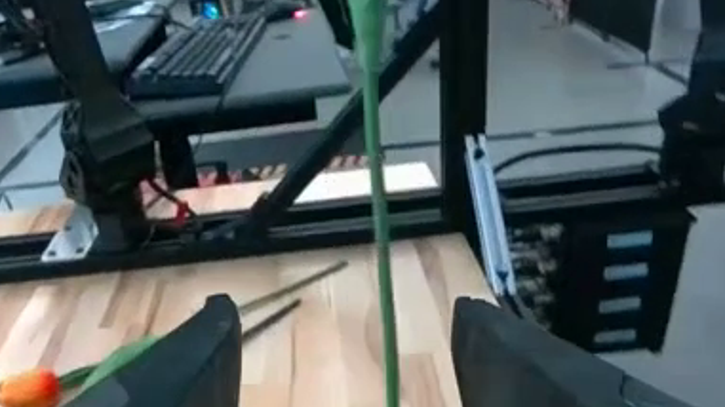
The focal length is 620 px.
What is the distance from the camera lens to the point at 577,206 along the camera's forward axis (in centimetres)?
66.4

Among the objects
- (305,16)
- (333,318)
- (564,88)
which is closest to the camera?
(333,318)

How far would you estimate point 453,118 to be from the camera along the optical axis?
0.600 metres

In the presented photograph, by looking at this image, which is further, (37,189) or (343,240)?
(37,189)

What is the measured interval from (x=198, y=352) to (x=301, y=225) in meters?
0.586

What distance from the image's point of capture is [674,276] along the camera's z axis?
696 mm

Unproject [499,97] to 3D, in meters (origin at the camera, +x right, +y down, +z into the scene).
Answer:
(0.795, -0.622, 3.768)

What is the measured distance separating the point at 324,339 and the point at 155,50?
2.439 ft

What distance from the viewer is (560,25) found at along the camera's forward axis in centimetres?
500.7

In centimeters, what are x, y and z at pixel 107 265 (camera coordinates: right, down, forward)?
(-26.9, 6.5, 62.3)

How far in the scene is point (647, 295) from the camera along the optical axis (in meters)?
0.704

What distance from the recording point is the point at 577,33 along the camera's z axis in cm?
483.5

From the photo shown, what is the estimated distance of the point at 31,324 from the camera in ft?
1.820

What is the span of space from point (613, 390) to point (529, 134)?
3315 millimetres

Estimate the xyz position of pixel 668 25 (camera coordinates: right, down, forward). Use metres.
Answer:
(1.909, -1.118, 4.117)

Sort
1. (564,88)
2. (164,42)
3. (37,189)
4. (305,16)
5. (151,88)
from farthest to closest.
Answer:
(564,88) > (37,189) > (305,16) > (164,42) > (151,88)

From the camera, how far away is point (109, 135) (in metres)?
0.568

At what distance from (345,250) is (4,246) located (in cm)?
38.3

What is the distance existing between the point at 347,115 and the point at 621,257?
33.3 centimetres

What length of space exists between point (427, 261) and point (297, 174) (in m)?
0.154

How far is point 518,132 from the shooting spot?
3302mm

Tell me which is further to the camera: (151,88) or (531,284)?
(151,88)

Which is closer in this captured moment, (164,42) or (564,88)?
(164,42)
